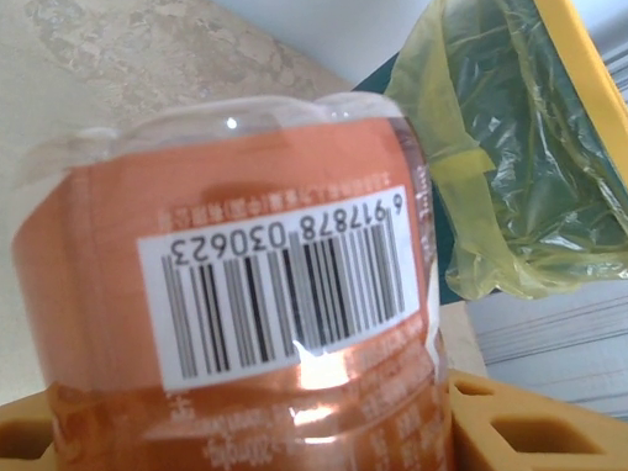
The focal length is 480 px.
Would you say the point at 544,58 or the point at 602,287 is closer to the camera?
the point at 544,58

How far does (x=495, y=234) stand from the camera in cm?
28.7

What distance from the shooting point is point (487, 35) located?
0.947 feet

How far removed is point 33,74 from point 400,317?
1.268 feet

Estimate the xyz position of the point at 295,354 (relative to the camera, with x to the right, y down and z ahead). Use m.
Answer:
(-0.002, 0.013, 0.055)

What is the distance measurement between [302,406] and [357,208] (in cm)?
2.4

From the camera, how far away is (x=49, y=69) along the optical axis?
1.175 feet

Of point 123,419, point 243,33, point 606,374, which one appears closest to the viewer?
point 123,419

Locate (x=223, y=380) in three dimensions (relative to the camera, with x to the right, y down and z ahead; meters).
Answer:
(-0.010, 0.016, 0.052)

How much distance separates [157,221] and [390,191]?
0.029 meters

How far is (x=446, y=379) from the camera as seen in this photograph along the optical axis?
0.238ft

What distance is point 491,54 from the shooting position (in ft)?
0.935

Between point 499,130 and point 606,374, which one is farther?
point 606,374

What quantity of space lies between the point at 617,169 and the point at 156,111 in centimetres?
35.7

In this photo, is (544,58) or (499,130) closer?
(544,58)

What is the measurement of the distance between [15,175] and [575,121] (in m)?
0.342

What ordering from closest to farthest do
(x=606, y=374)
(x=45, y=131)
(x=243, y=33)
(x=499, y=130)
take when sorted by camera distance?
(x=499, y=130)
(x=45, y=131)
(x=243, y=33)
(x=606, y=374)

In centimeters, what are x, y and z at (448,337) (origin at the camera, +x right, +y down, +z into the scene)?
(18.4, 14.0, 68.6)

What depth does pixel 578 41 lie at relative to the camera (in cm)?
25.3

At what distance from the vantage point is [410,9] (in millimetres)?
668

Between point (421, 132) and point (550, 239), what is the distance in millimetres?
102

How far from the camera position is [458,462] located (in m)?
0.068

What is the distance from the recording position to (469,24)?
0.300 metres
